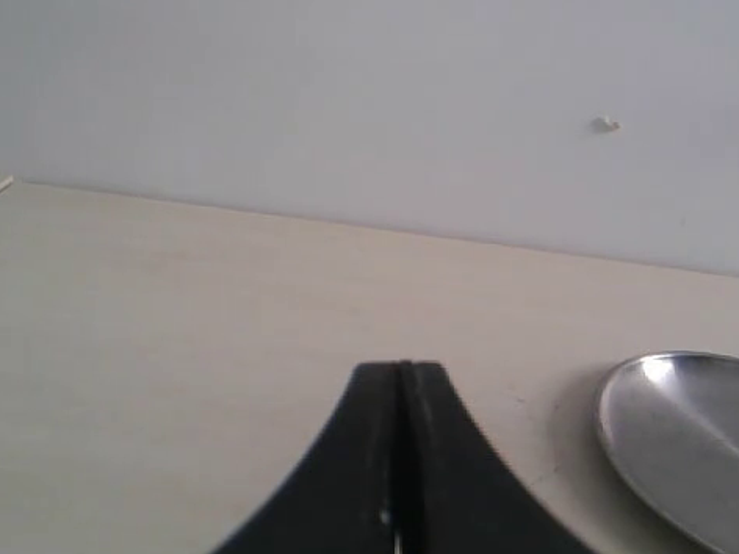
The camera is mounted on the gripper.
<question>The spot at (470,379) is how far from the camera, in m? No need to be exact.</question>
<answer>0.52 m</answer>
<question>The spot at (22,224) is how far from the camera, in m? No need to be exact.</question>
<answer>0.65 m</answer>
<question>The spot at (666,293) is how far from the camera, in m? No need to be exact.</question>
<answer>0.66 m</answer>
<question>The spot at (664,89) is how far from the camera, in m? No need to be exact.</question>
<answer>0.63 m</answer>
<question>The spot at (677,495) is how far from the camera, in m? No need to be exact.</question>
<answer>0.44 m</answer>
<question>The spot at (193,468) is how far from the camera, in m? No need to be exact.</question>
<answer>0.42 m</answer>
